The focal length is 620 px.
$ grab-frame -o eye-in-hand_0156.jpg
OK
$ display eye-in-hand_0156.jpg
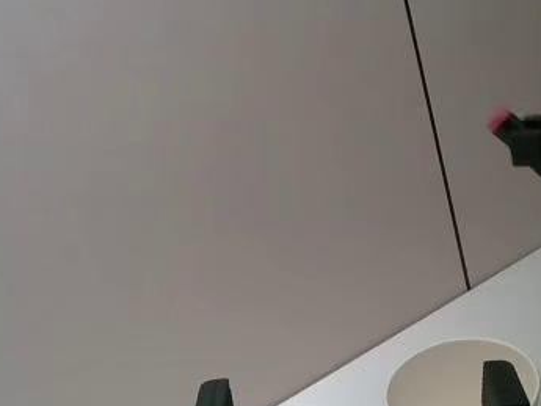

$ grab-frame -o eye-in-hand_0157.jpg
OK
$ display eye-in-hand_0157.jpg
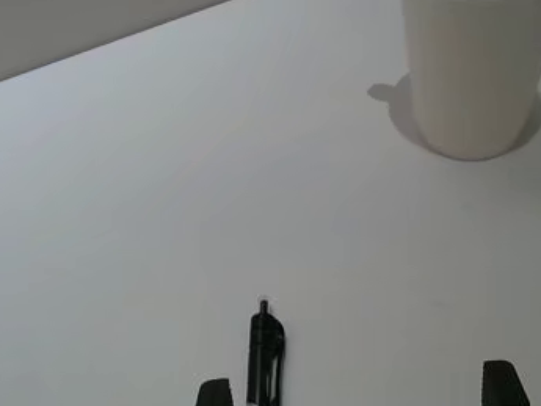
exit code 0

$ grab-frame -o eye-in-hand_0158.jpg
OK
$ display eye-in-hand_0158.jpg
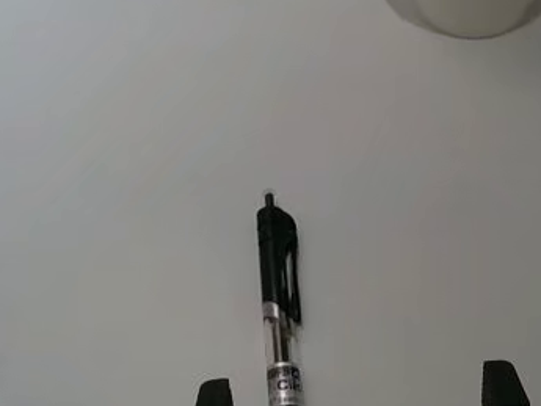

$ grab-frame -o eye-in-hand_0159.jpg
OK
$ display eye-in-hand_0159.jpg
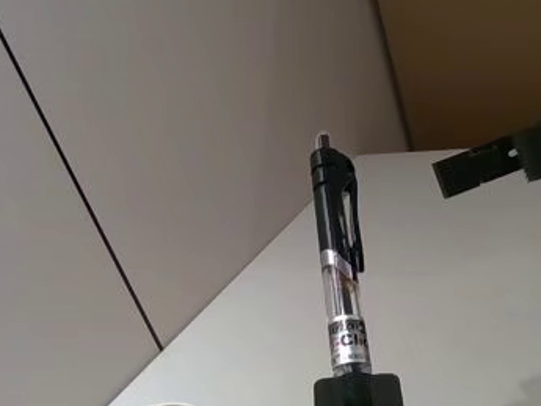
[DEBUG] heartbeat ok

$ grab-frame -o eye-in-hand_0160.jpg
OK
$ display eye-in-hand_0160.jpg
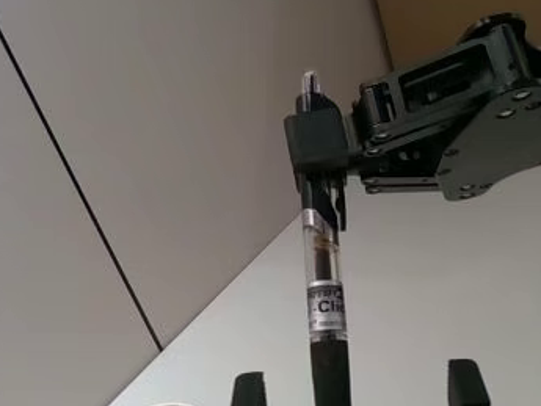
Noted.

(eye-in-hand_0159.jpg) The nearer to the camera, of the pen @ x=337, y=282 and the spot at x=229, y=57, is the pen @ x=337, y=282.
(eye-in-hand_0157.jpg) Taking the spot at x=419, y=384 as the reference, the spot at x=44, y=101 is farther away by 16 cm.
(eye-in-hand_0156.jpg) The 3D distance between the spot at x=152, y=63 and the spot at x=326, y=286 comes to 25 cm.
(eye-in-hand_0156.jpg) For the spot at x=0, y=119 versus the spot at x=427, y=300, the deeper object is the spot at x=427, y=300.
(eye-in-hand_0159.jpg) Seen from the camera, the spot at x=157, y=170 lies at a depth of 62 cm.
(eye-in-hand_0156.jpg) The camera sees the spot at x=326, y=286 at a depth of 56 cm.
